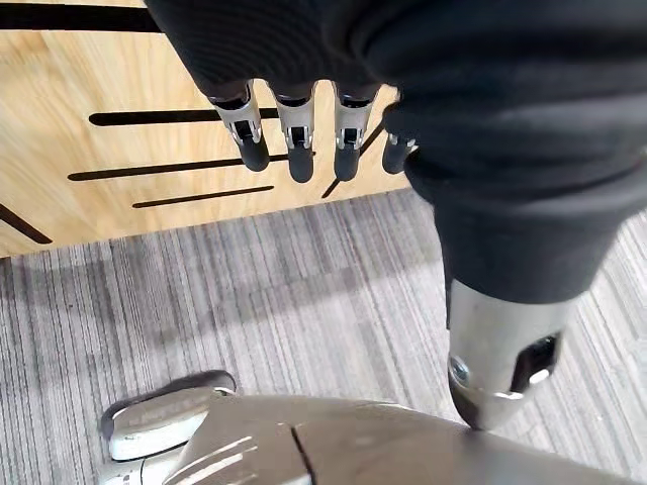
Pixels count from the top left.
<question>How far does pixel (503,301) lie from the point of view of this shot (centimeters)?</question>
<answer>6.9 centimeters</answer>
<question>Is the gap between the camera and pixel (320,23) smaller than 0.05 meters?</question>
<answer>nope</answer>
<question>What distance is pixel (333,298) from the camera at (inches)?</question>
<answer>26.0 inches</answer>
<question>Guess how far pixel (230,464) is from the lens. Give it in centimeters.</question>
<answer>10.1 centimeters</answer>
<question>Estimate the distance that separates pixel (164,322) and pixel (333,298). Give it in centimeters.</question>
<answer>32.6 centimeters</answer>
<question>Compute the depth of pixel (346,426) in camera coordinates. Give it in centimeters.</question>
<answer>10.9 centimeters</answer>
